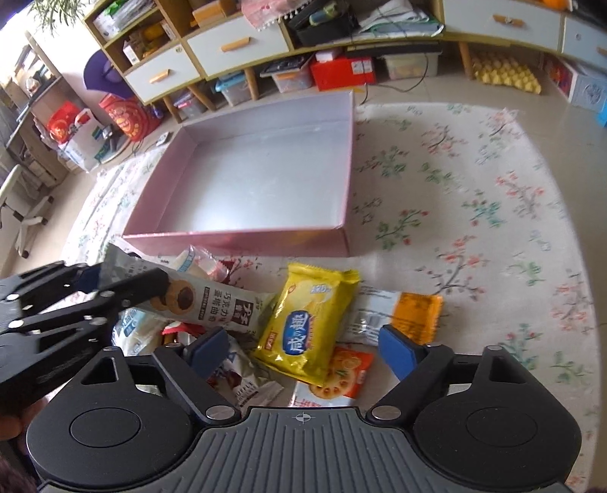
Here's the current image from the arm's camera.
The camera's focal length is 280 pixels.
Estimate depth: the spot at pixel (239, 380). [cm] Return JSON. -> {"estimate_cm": 19.4}
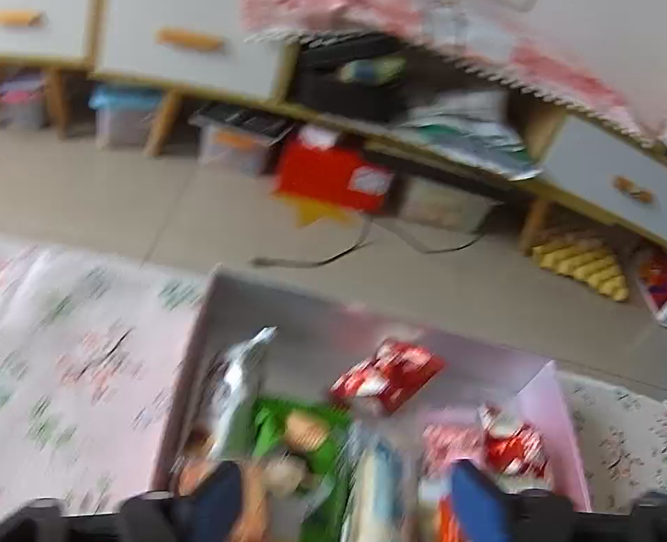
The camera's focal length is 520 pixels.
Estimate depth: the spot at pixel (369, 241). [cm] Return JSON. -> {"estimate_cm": 105.8}
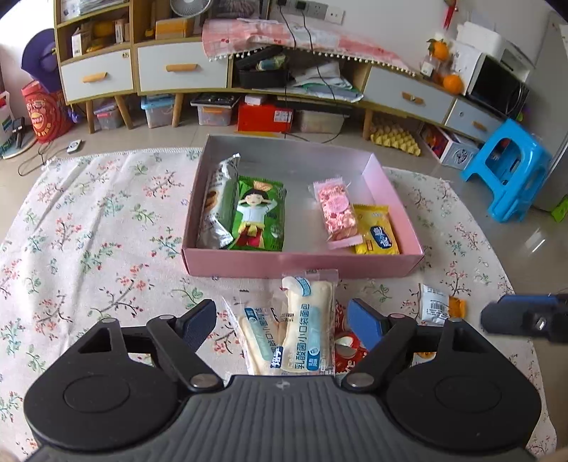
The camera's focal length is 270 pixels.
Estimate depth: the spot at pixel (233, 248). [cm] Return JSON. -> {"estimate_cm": 24.3}
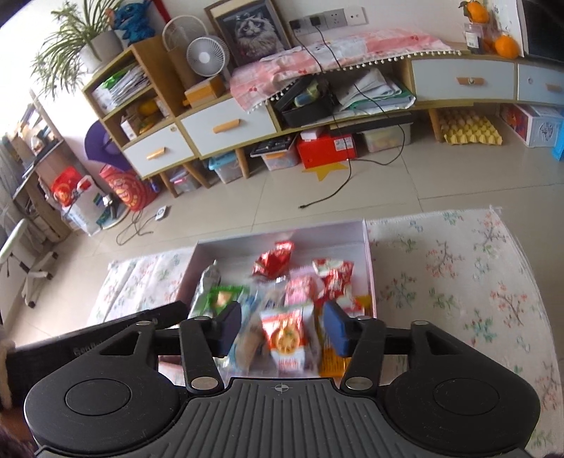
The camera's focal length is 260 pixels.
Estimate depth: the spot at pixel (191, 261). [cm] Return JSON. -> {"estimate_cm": 37.9}
